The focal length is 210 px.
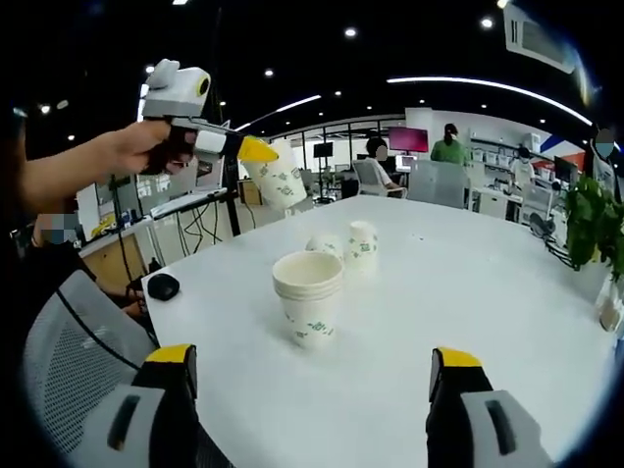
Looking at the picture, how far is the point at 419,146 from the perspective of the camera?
8.179 feet

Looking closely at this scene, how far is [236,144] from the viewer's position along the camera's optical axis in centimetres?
20.0

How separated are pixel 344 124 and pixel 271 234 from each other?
5430 millimetres

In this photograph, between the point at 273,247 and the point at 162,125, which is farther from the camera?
the point at 273,247

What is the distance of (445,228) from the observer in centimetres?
60.2

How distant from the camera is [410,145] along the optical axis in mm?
2536

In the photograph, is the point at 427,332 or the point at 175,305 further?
the point at 175,305

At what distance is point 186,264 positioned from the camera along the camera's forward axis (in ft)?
1.585

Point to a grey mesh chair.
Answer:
[71, 340]

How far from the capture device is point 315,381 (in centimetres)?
17.5

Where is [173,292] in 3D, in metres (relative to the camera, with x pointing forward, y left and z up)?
(0.337, 0.280, -0.113)

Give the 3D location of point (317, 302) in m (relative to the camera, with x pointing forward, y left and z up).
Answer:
(0.187, -0.005, -0.064)

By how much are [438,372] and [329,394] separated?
0.441 feet

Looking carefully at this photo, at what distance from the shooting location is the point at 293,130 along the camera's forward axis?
5352 millimetres

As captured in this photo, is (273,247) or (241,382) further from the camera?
(273,247)

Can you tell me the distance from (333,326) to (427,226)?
564 millimetres

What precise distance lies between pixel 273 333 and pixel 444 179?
1.544 meters

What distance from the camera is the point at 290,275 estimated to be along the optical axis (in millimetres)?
227
